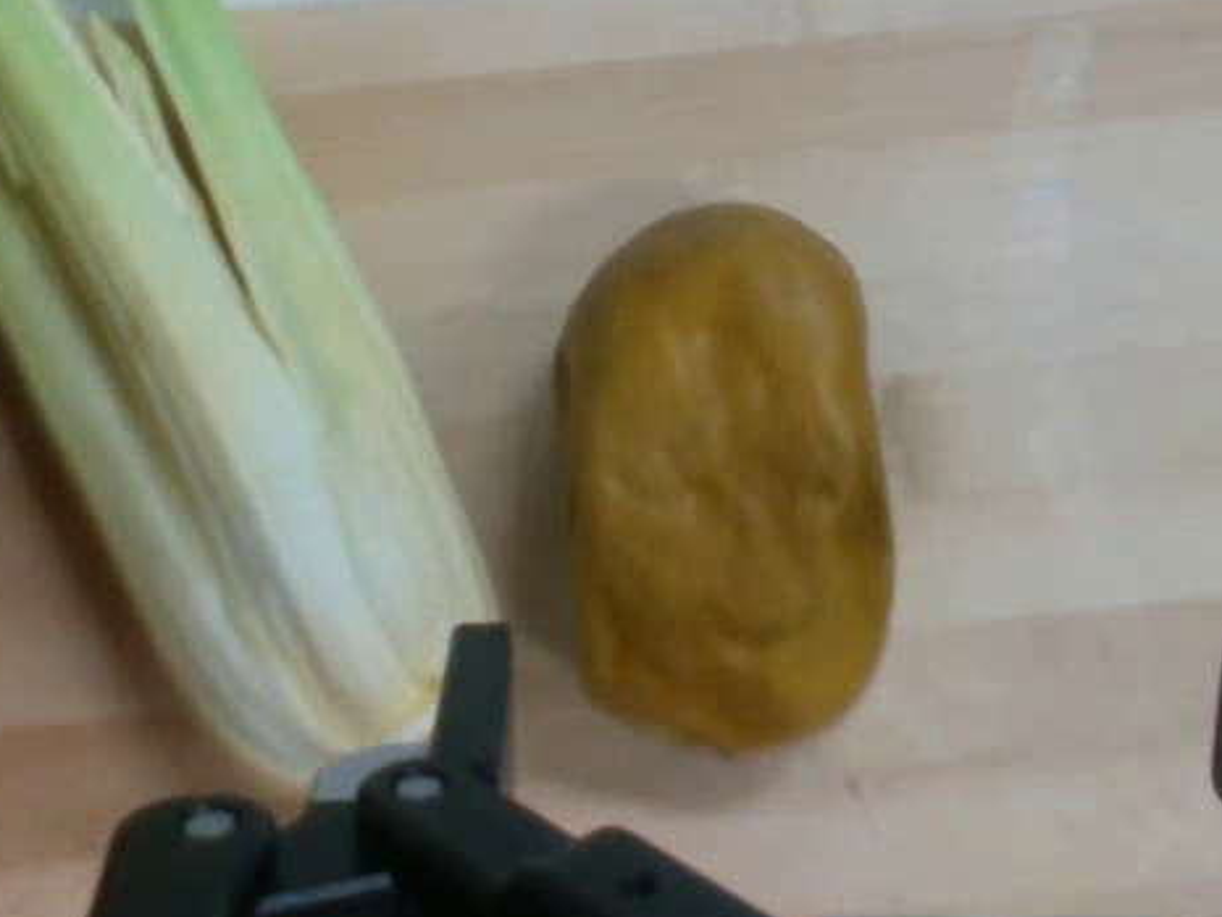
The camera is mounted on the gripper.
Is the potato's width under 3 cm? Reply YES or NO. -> NO.
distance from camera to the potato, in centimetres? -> 25.1 cm.
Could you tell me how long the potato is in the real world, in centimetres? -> 9.3 cm.
